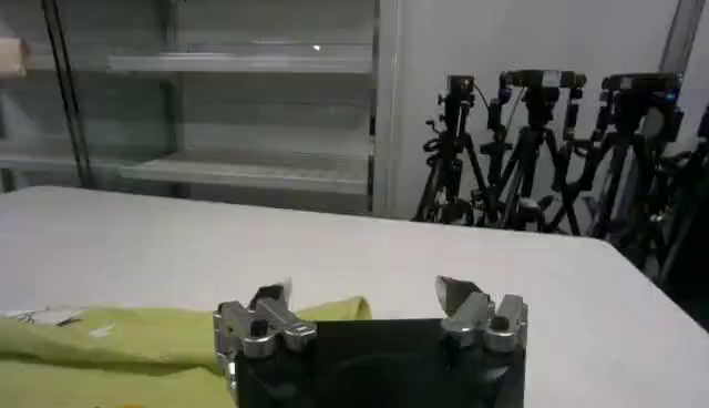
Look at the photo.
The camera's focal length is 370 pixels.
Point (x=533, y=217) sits 1.3 metres from the camera.
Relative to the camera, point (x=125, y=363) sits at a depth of 0.3 metres.
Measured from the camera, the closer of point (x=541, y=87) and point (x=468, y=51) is point (x=541, y=87).
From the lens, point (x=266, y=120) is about 1.5 metres away.
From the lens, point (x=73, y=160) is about 1.2 metres away.
